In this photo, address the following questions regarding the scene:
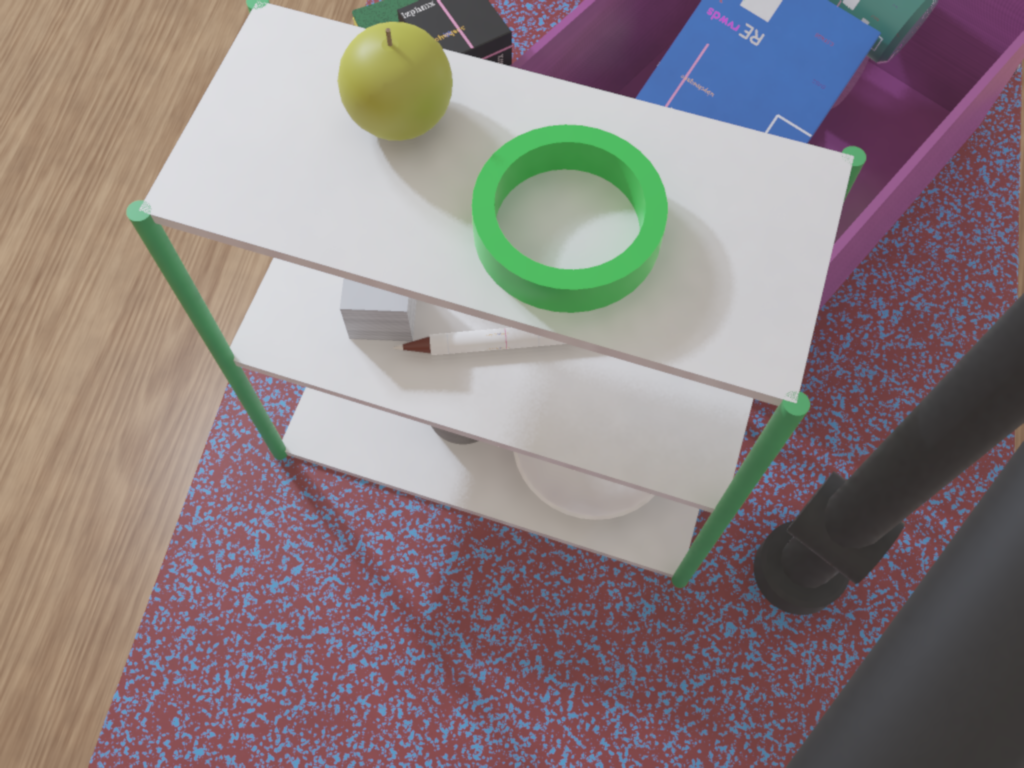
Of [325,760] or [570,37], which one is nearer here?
[325,760]

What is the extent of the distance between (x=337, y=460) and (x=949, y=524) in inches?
20.26

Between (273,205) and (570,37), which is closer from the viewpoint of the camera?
(273,205)

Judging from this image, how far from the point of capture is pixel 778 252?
1.740 feet

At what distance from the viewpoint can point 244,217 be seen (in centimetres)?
53.8

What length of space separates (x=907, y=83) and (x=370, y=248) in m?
0.730

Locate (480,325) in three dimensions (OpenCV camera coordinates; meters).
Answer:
(-0.022, -0.041, 0.715)

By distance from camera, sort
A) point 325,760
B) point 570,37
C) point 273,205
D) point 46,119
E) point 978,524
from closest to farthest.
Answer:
point 978,524
point 273,205
point 325,760
point 570,37
point 46,119

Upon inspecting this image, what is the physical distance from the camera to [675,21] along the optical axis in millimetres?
1030

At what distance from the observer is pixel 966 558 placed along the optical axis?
234 mm

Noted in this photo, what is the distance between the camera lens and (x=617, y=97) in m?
0.571

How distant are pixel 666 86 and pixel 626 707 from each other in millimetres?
509

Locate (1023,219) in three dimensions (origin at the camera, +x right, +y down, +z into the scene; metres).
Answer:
(0.863, -0.278, 1.727)

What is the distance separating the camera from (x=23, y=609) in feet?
4.768

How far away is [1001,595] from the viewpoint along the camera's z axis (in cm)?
22.4

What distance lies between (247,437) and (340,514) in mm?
109

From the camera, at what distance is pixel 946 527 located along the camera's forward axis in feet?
2.793

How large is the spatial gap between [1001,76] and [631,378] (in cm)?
46.3

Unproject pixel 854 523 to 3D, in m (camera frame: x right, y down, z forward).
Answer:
(0.218, 0.089, 0.652)

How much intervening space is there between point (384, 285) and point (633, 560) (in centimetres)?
39.7

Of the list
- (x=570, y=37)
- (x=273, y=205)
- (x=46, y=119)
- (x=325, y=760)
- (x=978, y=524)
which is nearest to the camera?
(x=978, y=524)

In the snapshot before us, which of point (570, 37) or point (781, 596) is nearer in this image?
point (781, 596)

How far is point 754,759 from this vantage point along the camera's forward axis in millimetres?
777
